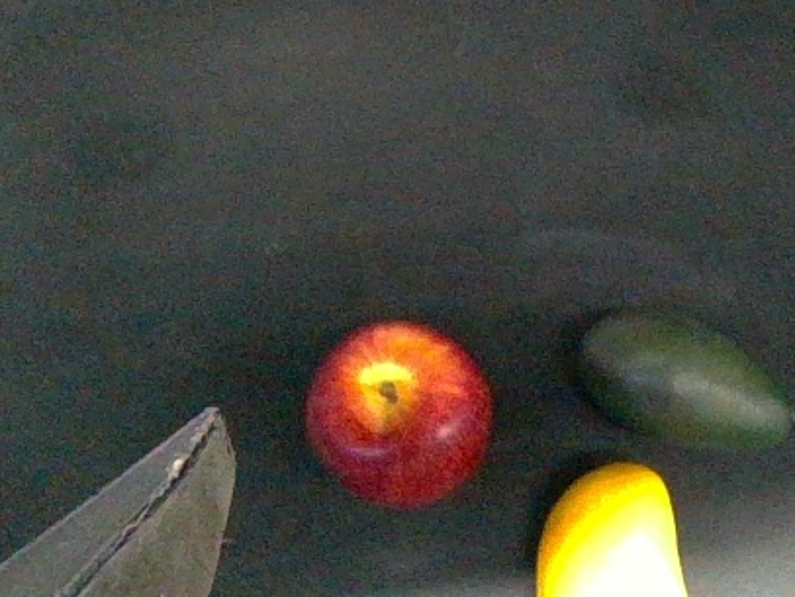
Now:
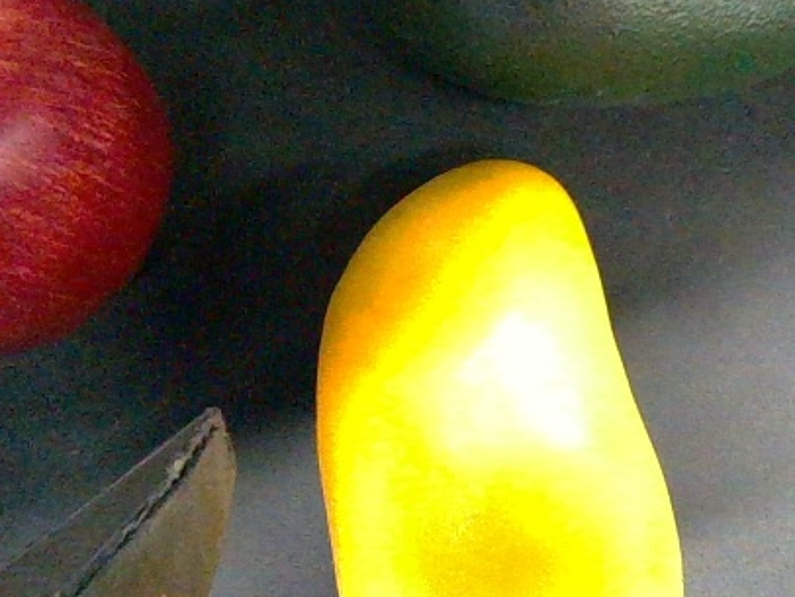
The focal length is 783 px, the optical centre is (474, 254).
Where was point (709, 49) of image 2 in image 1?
[734, 432]
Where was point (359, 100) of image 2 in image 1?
[566, 416]
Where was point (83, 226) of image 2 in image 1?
[471, 458]
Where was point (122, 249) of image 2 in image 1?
[474, 470]
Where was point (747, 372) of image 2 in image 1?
[741, 592]
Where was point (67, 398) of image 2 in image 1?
[406, 534]
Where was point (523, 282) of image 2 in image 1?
[644, 518]
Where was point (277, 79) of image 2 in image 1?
[528, 398]
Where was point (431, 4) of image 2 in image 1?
[617, 390]
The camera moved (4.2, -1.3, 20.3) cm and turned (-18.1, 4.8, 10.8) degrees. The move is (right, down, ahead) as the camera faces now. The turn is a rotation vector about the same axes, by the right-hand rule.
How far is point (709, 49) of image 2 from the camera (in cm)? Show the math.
In image 1: (734, 432)
Lens distortion: small
With the camera's turn undone = (734, 432) rotated by (18.1, -4.8, -10.8) degrees = (665, 138)
Shift in y = 138 - 49 = 89 px
Pixels from centre = 138 - 254 = -116 px
Depth = (focal length * move down - pixels from centre * move ahead) / shift = (783 * (-1.3) - (-116) * 20.3) / 89 = (-1017.9 - (-2354.8)) / 89 = 1336.9 / 89 = 15.0 cm
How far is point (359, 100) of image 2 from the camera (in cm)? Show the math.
In image 1: (566, 416)
Lens distortion: small
With the camera's turn undone = (566, 416) rotated by (18.1, -4.8, -10.8) degrees = (504, 154)
Shift in x = 504 - 359 = 145 px
Pixels from centre = 504 - 474 = 30 px
Depth = (focal length * move right - pixels from centre * move ahead) / shift = (783 * 4.2 - 30 * 20.3) / 145 = (3288.6 - 609) / 145 = 2679.6 / 145 = 18.5 cm
